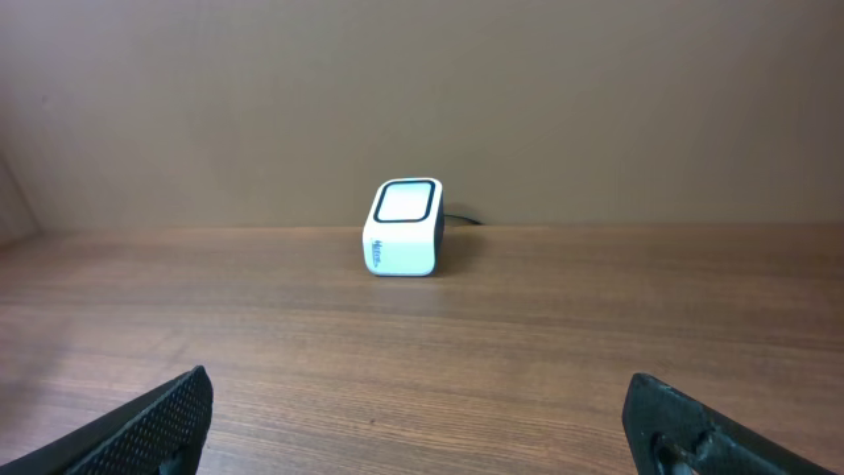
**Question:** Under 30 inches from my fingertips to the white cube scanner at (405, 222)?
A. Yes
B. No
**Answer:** A

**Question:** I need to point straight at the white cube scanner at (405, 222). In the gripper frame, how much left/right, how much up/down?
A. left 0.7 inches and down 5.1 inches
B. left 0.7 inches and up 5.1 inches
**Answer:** A

